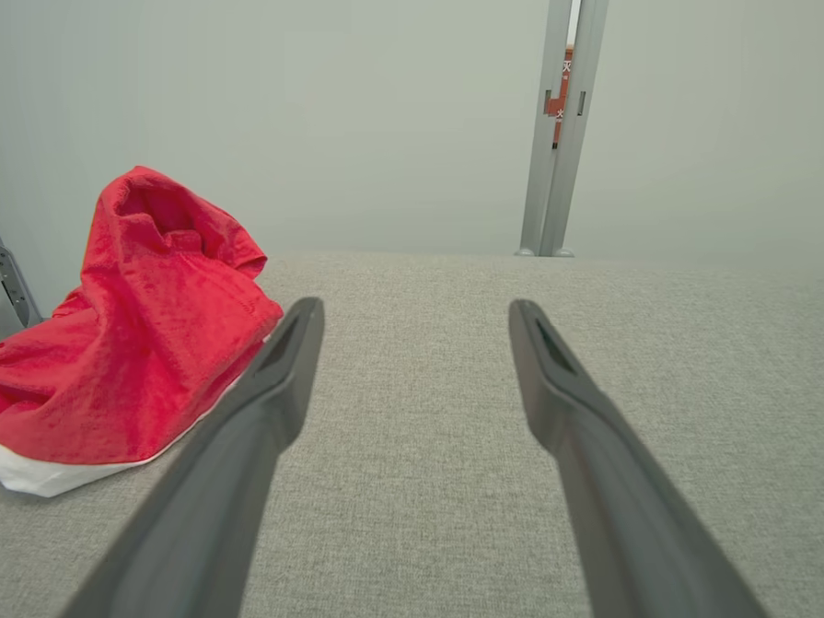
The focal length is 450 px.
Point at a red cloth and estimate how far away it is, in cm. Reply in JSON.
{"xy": [101, 380], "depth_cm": 23.2}
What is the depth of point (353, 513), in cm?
21.9
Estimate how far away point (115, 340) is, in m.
0.24
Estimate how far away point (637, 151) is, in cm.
71.0
